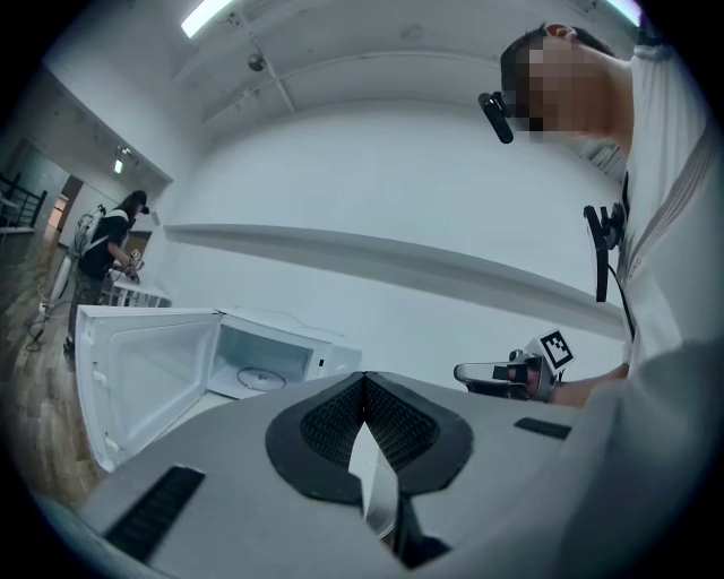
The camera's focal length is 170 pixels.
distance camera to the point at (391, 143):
914 mm
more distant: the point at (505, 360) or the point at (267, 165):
the point at (267, 165)
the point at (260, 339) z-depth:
642 mm
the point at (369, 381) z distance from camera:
94 mm
